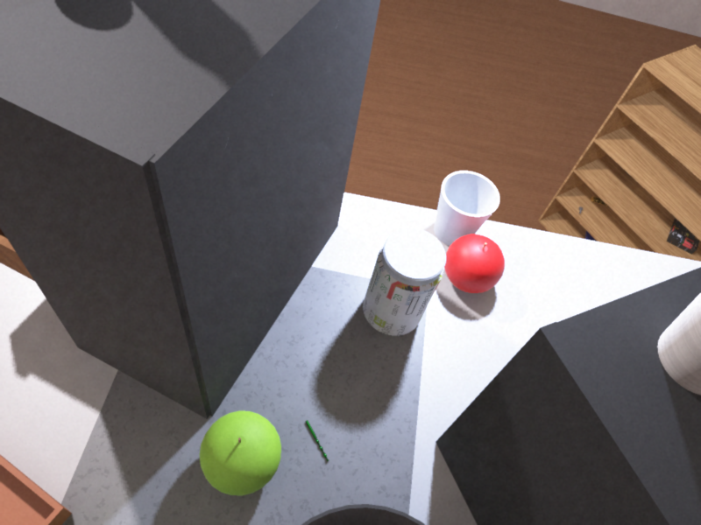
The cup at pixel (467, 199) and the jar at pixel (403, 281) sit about 26 cm from each other.
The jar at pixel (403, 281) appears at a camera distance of 62 cm.
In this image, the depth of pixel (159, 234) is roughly 34 cm.
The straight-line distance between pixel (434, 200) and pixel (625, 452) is 173 cm.
